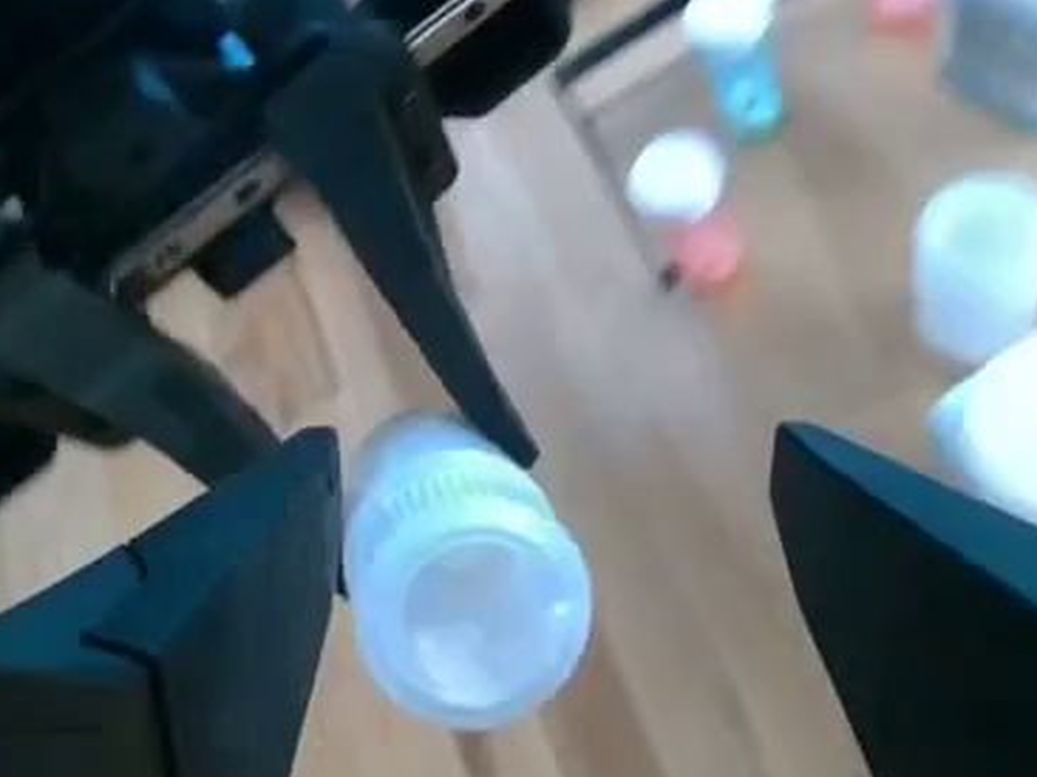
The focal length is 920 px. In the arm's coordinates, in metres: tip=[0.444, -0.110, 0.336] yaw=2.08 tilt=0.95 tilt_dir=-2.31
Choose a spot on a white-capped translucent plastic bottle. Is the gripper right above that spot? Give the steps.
White-capped translucent plastic bottle: pixel (468, 577)
Spot straight below the gripper: (794, 673)
Error right in the picture ≈ -0.015 m
Error up in the picture ≈ -0.012 m (measured in the arm's xy plane; from this camera angle, the point appears above the landing spot)
Picture right, in the arm's axes = (cos(yaw), sin(yaw)) = (cos(2.08), sin(2.08)) = (-0.487, 0.873)
Picture up, in the arm's axes = (-sin(yaw), cos(yaw)) = (-0.873, -0.487)
Move = error right × picture right + error up × picture up = -0.015 × (-0.487, 0.873) + (-0.012) × (-0.873, -0.487) = (0.018, -0.007) m
New position = tip + move = (0.444, -0.110) + (0.018, -0.007) = (0.462, -0.117) m
Length of the move = √(0.018² + (-0.007)²) = 0.019 m
Lined up (within 0.02 m)? 0.019 < 0.02, so yes
